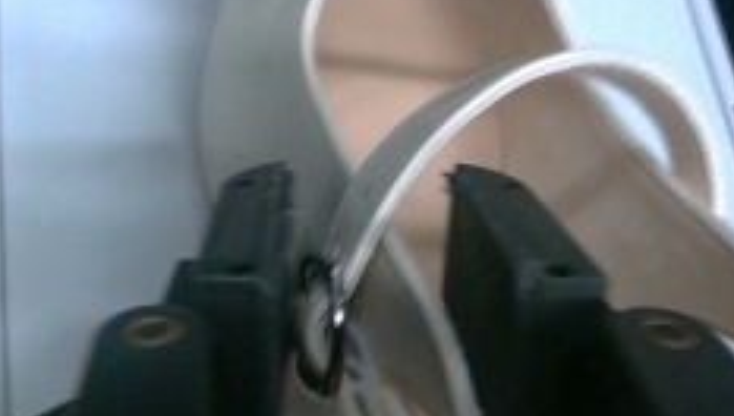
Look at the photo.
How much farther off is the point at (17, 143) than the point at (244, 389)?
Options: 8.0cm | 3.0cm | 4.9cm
4.9cm
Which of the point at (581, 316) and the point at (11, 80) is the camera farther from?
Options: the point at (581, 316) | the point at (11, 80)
the point at (11, 80)
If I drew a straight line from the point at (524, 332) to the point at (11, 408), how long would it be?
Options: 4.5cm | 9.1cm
9.1cm
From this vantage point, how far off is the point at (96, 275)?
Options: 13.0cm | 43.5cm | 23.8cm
13.0cm
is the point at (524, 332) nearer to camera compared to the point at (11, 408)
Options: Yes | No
Yes
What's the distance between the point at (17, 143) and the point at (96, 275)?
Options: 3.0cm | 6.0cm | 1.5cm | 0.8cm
3.0cm
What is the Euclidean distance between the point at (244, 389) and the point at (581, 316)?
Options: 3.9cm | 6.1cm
3.9cm
